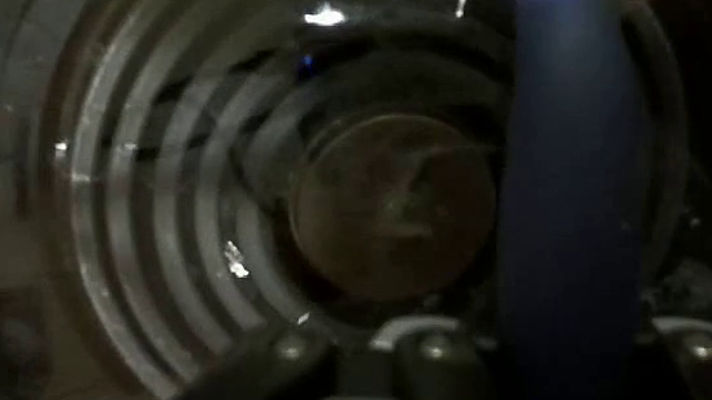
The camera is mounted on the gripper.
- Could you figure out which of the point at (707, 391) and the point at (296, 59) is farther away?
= point at (296, 59)
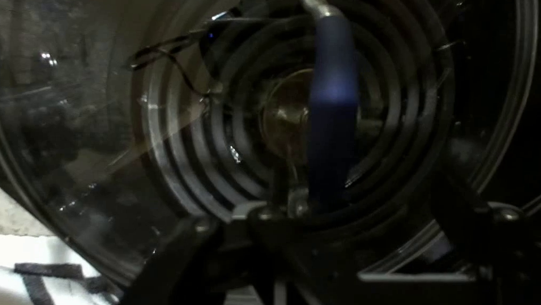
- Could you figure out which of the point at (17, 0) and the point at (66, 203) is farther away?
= point at (66, 203)
